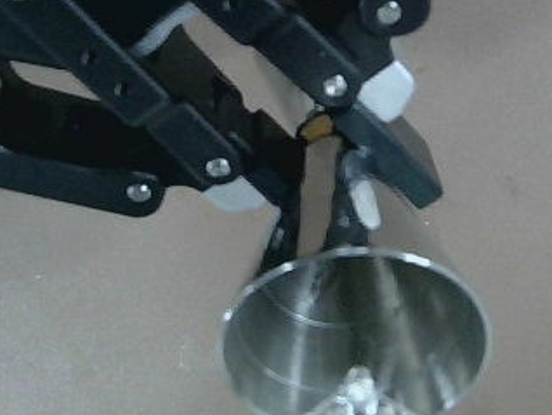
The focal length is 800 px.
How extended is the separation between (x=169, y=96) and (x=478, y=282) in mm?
226

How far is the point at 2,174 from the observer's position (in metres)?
0.153

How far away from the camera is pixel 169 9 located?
0.133 metres

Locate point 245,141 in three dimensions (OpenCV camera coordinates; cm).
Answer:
(-0.6, -1.3, 16.2)

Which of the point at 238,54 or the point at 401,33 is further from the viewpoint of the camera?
the point at 238,54

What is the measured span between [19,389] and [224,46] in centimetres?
18.7

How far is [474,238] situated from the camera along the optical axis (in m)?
0.333

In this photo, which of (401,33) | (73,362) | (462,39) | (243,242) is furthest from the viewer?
(73,362)

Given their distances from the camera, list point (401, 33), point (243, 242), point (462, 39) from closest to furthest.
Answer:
point (401, 33)
point (462, 39)
point (243, 242)

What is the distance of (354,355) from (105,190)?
5.9cm

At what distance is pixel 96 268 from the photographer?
354mm

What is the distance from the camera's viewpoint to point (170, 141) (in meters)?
0.153

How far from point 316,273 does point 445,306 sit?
0.083 ft

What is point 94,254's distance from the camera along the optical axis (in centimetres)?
35.2

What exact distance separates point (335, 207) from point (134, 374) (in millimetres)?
246

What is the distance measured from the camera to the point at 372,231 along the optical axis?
141mm

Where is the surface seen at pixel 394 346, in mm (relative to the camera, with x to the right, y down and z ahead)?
(23, 27, 160)

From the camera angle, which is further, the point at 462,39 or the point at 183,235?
the point at 183,235

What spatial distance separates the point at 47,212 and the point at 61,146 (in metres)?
0.199

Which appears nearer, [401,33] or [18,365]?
[401,33]

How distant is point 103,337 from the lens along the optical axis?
364mm

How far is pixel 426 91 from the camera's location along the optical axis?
1.033ft

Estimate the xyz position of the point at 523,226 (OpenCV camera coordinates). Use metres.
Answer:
(0.101, 0.008, 0.329)
